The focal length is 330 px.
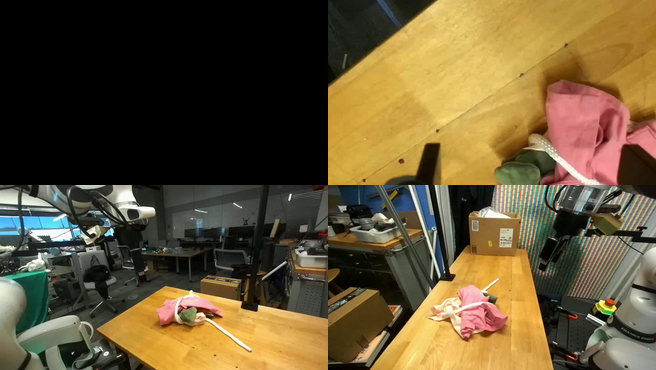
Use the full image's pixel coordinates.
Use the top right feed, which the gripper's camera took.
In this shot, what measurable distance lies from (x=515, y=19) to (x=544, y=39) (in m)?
0.047

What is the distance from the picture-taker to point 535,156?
47.0cm

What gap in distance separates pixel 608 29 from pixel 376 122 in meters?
0.339

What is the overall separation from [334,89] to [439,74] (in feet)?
0.482

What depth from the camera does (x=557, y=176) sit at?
0.461m

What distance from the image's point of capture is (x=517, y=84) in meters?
0.465

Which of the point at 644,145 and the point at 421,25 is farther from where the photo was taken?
the point at 644,145

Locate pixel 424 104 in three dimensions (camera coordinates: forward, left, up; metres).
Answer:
(0.464, 0.096, -0.017)

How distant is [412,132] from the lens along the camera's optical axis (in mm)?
481

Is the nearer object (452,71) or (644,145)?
(452,71)

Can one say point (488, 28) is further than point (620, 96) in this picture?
No

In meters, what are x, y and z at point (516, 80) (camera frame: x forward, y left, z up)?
(0.463, -0.032, 0.015)

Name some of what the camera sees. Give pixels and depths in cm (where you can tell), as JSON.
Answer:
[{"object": "radish", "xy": [521, 181], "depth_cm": 45.1}, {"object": "white cord", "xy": [571, 171]}]

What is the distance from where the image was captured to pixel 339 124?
467mm

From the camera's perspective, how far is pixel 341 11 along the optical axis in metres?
1.386

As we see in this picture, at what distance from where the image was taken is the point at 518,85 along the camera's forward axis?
46.6cm

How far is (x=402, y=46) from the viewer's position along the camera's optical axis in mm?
428

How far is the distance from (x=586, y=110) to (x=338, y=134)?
34.9 cm
